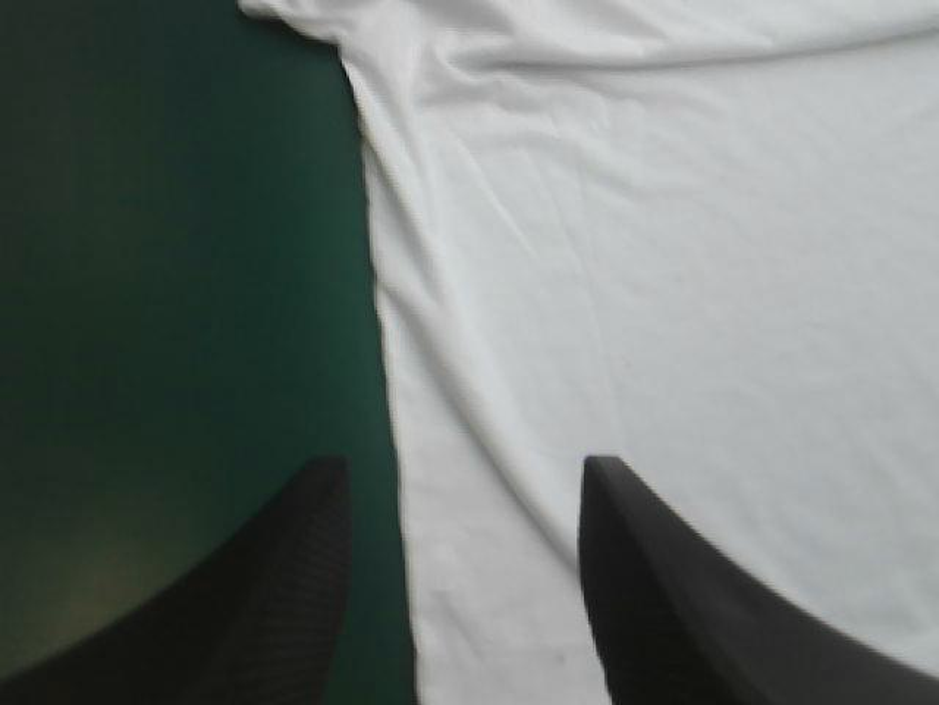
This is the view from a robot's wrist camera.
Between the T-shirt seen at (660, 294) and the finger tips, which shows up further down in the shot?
the finger tips

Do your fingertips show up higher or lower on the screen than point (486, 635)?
higher

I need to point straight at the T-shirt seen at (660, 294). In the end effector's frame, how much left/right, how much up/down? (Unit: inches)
4.1 inches to the right; 2.0 inches down

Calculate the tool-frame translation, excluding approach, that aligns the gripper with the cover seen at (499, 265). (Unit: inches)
0.7 inches to the right; 1.3 inches down

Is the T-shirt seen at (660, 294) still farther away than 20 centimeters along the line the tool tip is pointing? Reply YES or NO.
YES

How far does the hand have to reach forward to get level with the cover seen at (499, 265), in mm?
250 millimeters

